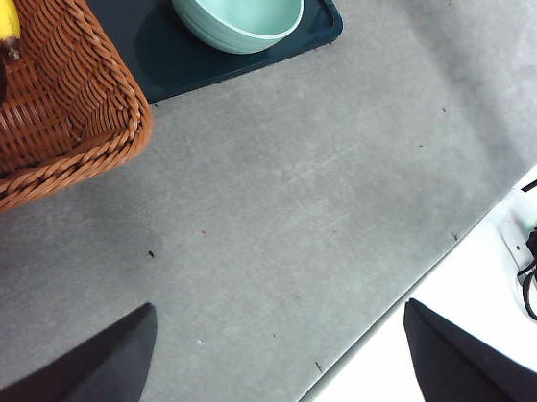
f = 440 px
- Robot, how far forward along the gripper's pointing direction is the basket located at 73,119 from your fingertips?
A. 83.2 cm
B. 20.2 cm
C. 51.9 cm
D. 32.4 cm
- B
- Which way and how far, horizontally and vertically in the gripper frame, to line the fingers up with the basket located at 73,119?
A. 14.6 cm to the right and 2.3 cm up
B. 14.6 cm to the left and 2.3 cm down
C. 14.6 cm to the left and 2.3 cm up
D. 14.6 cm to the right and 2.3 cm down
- C
